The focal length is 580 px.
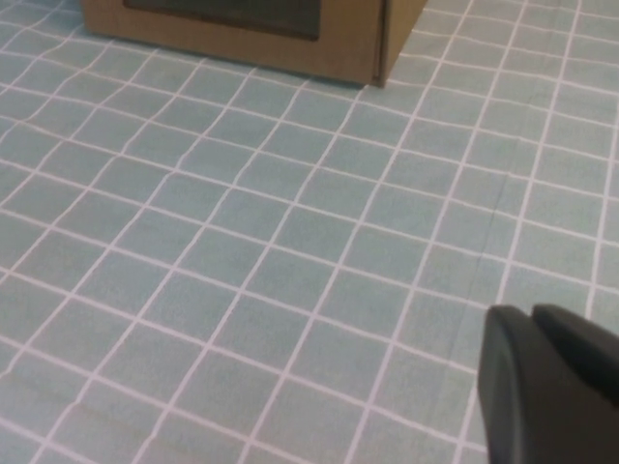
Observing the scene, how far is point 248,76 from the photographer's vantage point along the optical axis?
1.672ft

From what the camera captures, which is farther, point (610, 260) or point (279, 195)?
point (279, 195)

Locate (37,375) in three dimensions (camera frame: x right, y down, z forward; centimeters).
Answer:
(-14.4, 7.5, 32.2)

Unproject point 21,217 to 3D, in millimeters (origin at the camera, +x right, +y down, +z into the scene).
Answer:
(-191, -14, 403)

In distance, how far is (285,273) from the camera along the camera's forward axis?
365 millimetres

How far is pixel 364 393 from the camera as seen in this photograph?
309 mm

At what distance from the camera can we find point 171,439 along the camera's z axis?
29.6cm

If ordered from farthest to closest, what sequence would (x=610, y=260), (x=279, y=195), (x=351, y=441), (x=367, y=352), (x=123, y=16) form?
(x=123, y=16)
(x=279, y=195)
(x=610, y=260)
(x=367, y=352)
(x=351, y=441)

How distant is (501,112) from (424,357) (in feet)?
0.780

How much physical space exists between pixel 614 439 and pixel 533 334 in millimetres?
32

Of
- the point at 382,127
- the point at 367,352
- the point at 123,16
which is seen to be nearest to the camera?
the point at 367,352

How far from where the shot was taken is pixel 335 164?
1.416 ft

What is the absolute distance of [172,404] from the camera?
0.308 metres

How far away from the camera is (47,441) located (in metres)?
0.297

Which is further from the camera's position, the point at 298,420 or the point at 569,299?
the point at 569,299

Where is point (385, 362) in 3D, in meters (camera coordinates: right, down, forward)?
(0.046, 0.068, 0.322)

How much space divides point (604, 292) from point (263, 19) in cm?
32.5

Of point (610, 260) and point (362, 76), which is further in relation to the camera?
point (362, 76)

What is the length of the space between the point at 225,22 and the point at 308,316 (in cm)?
28.2

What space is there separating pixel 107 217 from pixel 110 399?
5.46 inches

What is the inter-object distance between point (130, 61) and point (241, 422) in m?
0.364

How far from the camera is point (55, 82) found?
51.1 cm

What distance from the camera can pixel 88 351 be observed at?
0.332 metres
